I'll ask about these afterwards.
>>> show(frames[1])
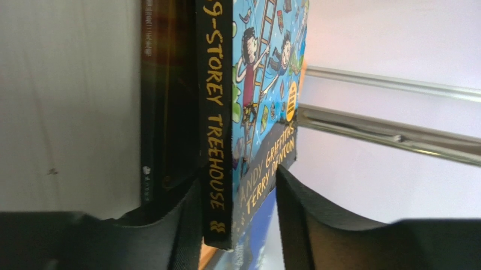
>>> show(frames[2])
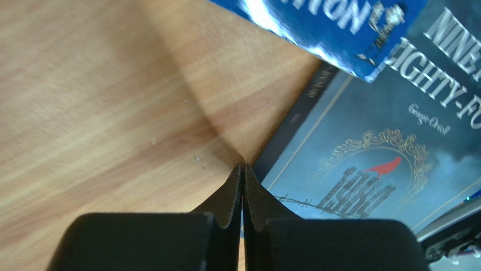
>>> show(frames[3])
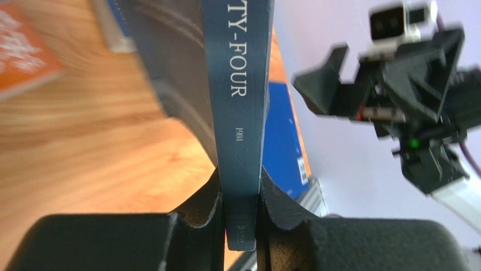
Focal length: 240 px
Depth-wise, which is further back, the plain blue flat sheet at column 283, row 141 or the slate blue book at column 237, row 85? the plain blue flat sheet
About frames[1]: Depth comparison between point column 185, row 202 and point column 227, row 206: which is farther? point column 227, row 206
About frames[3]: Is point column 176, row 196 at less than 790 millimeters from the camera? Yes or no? yes
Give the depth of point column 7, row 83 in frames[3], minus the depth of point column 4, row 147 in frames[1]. 111 millimeters
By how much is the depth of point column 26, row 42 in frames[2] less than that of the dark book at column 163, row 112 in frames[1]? 44 millimeters
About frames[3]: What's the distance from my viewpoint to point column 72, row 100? 253 millimeters
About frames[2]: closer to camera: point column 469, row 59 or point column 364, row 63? point column 364, row 63
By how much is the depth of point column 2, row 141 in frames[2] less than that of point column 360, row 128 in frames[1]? 131 millimeters
